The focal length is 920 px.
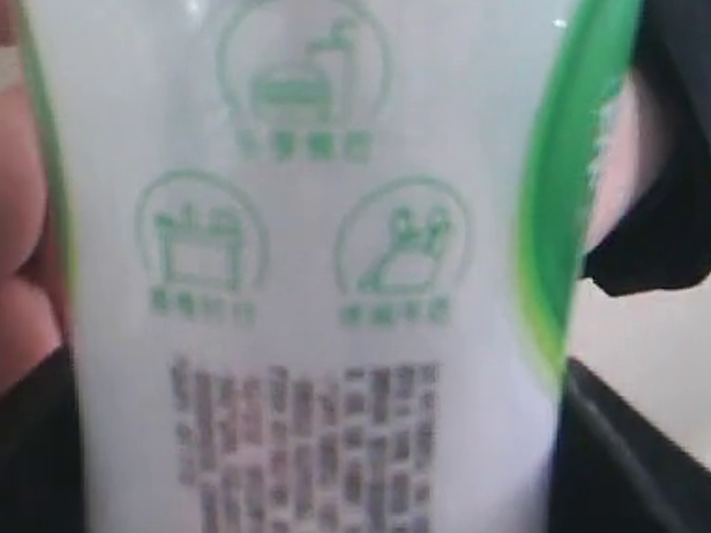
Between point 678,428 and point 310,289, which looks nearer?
point 310,289

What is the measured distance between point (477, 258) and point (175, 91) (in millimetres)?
29

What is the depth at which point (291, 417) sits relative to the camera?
0.261ft

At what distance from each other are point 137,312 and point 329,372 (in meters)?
0.02

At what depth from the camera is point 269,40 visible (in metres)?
0.07

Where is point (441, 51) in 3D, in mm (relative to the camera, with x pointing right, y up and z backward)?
(7, 16, -70)

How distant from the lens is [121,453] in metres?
0.09

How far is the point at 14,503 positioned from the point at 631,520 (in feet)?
0.19

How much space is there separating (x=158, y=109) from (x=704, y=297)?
40.7cm

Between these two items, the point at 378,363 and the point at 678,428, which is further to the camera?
the point at 678,428

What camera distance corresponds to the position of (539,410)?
0.301 ft

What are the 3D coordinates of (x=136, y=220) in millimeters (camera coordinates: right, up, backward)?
(-18, 4, -75)

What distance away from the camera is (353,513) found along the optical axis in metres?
0.08

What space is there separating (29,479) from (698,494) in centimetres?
6.2

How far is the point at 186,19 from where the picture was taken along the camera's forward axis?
0.219ft

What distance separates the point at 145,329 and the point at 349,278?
0.02 metres

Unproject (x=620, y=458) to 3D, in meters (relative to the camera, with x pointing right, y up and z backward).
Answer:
(0.025, -0.018, -0.093)

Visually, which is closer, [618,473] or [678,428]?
[618,473]

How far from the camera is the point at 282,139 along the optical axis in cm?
7.0

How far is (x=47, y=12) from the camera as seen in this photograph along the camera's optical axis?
0.234 feet

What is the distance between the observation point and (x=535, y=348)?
87 mm
